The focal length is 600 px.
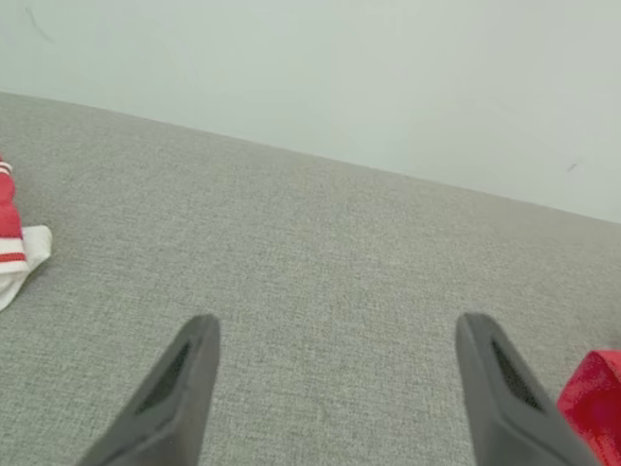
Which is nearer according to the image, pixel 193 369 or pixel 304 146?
pixel 193 369

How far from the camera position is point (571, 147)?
616 millimetres

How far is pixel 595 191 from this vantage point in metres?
0.632

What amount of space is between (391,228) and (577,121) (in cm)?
35.7

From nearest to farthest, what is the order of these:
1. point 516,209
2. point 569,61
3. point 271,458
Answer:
point 271,458
point 516,209
point 569,61

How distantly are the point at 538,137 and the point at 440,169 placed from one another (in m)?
0.103

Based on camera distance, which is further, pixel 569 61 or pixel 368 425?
pixel 569 61

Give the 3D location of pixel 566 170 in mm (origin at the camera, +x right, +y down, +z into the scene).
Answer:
(269, -65, 626)

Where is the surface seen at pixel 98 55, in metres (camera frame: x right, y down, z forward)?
(-0.204, -0.169, 0.600)

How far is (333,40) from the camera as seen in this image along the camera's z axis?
1.930 ft

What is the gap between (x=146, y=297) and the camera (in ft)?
0.816

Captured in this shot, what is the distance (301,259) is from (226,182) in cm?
9.0

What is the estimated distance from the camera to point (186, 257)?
0.280m

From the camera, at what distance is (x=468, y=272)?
0.319 m

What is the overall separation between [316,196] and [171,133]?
4.89 inches

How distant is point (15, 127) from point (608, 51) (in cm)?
51.9

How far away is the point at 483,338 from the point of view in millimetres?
96

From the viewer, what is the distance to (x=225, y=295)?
0.848ft

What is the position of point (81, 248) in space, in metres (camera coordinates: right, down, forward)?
(-0.103, 0.007, 0.270)

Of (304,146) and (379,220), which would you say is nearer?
(379,220)

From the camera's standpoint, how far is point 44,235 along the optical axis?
0.833 ft

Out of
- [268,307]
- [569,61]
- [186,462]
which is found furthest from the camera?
[569,61]

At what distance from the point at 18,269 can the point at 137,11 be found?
420 millimetres
